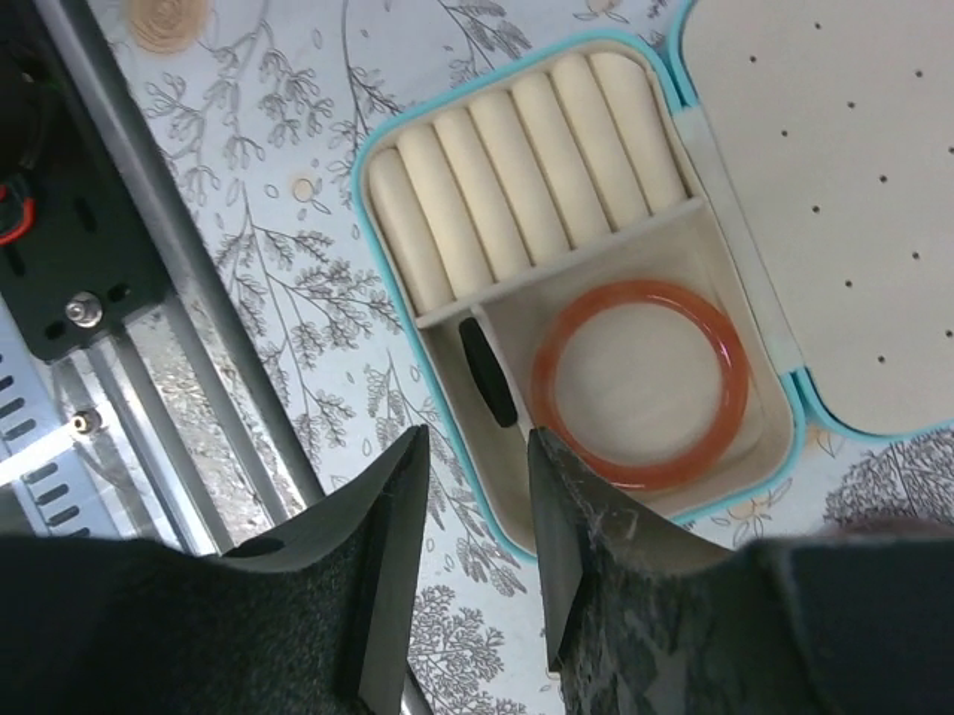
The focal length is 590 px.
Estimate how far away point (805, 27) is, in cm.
17.7
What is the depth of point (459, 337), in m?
0.200
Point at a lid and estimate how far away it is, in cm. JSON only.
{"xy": [829, 105], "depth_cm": 17.8}
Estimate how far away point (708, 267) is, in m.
0.200
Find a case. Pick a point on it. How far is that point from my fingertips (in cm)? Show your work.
Where the fingertips would meet: pixel (479, 437), depth ≈ 14.9 cm
Case: pixel (813, 145), depth ≈ 17.9 cm
Forward = object depth − fingertip depth = 17.9 − 14.9 = 3.0 cm
Right of the fingertips ≈ 10.3 cm
Down from the fingertips ≈ -8.7 cm
Straight-line distance = √(forward² + right² + down²) = √(3.0² + 10.3² + (-8.7)²) = 13.8 cm
